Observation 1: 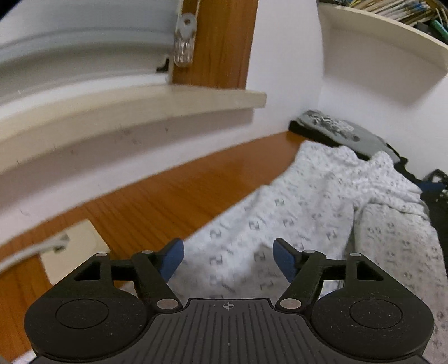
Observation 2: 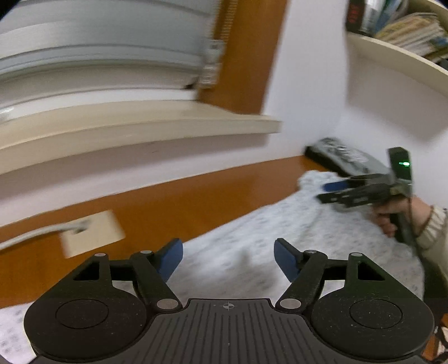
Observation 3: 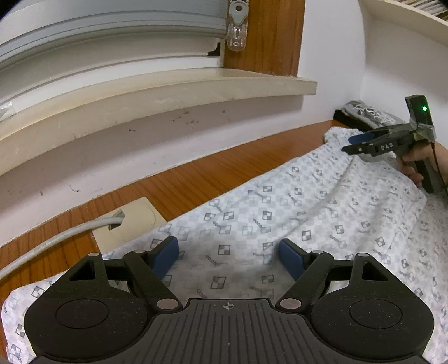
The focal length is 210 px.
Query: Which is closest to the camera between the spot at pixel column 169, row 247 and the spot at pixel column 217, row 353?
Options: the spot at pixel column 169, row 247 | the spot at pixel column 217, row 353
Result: the spot at pixel column 217, row 353
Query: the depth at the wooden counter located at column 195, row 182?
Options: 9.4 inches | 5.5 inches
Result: 9.4 inches
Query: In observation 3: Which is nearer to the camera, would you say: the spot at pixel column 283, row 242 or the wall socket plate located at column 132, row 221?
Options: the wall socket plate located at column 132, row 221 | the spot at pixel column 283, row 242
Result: the spot at pixel column 283, row 242
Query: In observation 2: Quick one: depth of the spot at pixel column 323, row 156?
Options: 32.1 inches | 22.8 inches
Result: 22.8 inches
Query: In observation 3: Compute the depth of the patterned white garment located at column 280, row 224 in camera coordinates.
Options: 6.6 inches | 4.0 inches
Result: 6.6 inches
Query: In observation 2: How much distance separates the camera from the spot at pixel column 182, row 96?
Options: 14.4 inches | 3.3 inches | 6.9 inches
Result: 14.4 inches
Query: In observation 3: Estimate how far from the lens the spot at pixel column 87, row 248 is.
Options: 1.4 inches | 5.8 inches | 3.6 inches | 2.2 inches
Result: 5.8 inches
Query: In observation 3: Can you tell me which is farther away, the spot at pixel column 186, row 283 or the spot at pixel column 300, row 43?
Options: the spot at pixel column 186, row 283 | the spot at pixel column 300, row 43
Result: the spot at pixel column 300, row 43
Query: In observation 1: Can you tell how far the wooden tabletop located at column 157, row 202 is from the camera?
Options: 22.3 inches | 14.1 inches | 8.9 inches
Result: 8.9 inches
